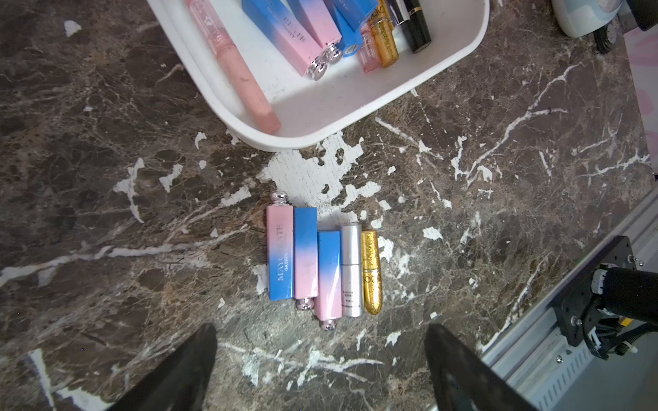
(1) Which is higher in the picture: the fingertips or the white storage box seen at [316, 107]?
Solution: the white storage box seen at [316, 107]
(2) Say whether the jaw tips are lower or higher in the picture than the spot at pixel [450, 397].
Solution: higher
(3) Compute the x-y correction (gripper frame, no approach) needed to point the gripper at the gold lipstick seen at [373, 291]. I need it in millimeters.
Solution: right 48 mm, down 73 mm
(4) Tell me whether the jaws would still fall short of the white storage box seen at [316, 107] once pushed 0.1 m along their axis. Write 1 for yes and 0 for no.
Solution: 1
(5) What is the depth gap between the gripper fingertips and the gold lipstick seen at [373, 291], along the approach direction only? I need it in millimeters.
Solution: approximately 91 mm
